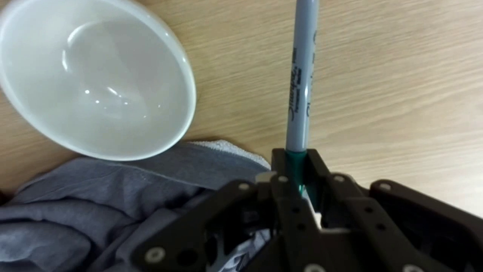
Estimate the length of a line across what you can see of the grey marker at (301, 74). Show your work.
True size ≈ 1.1 cm
Edge pixels: (291, 74), (312, 76)
Size in pixels = sqrt((312 - 291)^2 + (76 - 74)^2) = 21 px
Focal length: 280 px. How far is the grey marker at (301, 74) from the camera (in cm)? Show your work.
Depth = focal length * true size / size in pixels = 280 * 1.1 / 21 = 14.7 cm
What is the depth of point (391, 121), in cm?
28.4
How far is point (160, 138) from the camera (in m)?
0.225
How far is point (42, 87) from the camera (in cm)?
20.0
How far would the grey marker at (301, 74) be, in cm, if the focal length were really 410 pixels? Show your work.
Depth = focal length * true size / size in pixels = 410 * 1.1 / 21 = 21.5 cm
